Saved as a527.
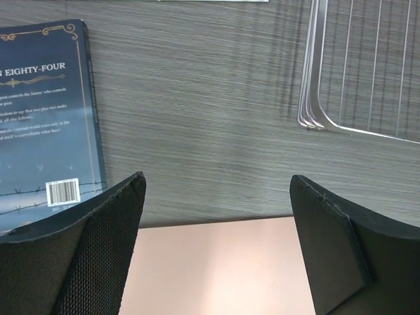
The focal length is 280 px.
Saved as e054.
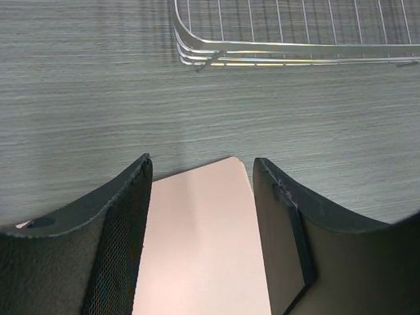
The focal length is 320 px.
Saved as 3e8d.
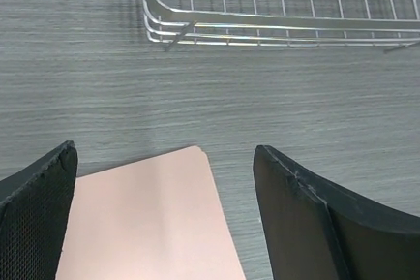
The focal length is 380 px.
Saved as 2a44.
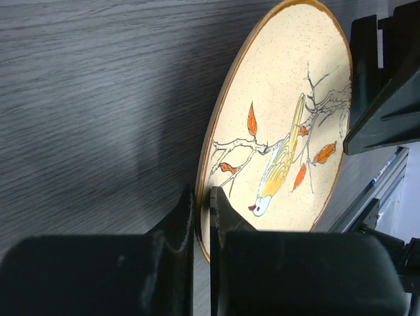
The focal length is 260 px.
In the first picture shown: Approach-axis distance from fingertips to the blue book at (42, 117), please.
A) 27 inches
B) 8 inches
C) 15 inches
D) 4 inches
D
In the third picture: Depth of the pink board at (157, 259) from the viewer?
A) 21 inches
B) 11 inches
B
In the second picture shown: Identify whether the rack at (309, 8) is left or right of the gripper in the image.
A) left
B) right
B
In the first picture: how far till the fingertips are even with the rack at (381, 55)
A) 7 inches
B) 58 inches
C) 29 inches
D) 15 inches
A
